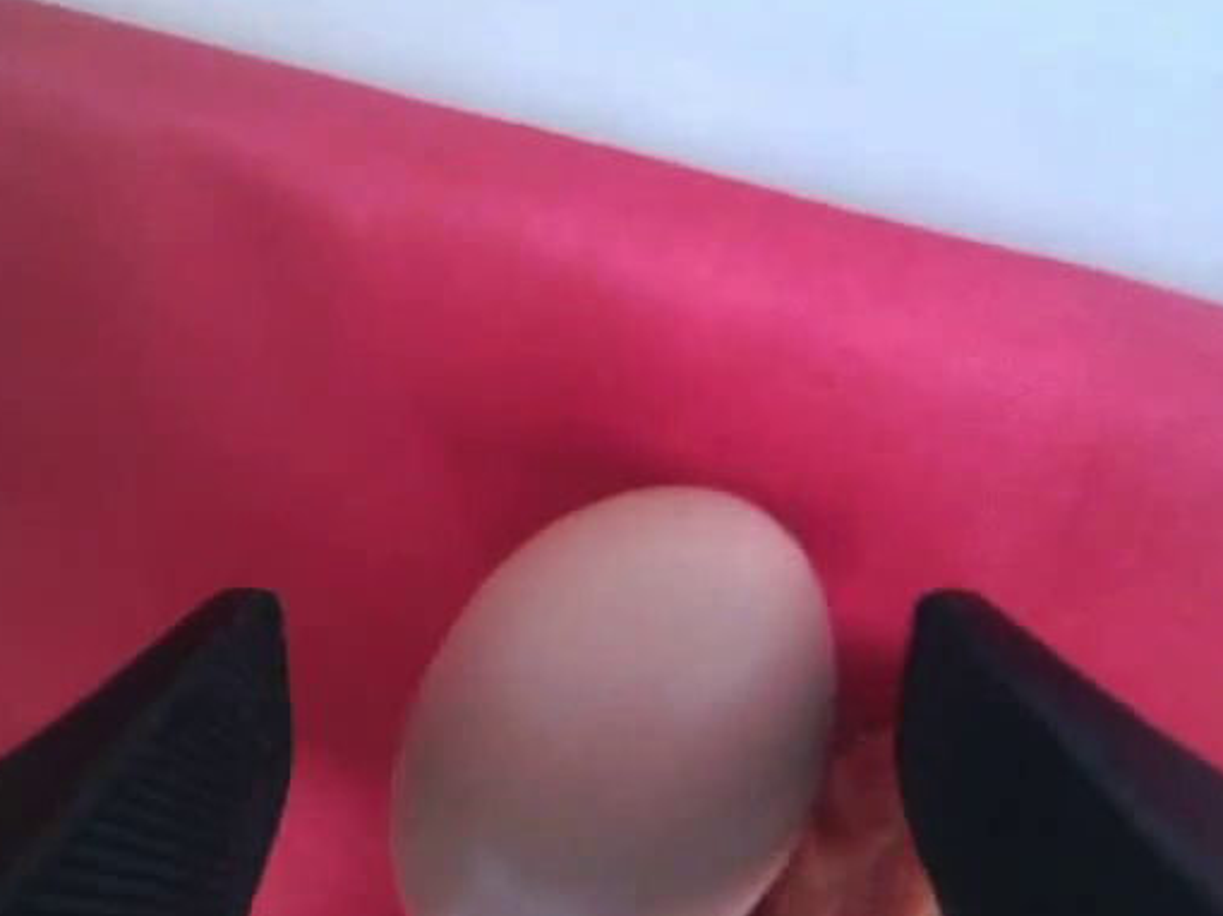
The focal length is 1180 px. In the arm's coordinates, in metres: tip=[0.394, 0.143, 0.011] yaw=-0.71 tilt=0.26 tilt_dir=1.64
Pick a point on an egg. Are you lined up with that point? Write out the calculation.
Egg: at (617, 720)
Going straight down, the gripper lands at: (606, 681)
Gap right in the image ~ 0.003 m
Gap up in the image ~ 0.003 m
Image right, in the arm's axes = (cos(yaw), sin(yaw)) = (cos(-0.71), sin(-0.71)) = (0.758, -0.652)
Image up, in the arm's axes = (-sin(yaw), cos(yaw)) = (0.652, 0.758)
Move = gap right * image right + gap up * image up = 0.003 * (0.758, -0.652) + 0.003 * (0.652, 0.758) = (0.004, 0.000) m
Goal = tip + move = (0.394, 0.143) + (0.004, 0.000) = (0.398, 0.143) m
Length of the move = sqrt(0.004**2 + 0.000**2) = 0.004 m
Lined up (within 0.02 m)? 0.004 < 0.02, so yes
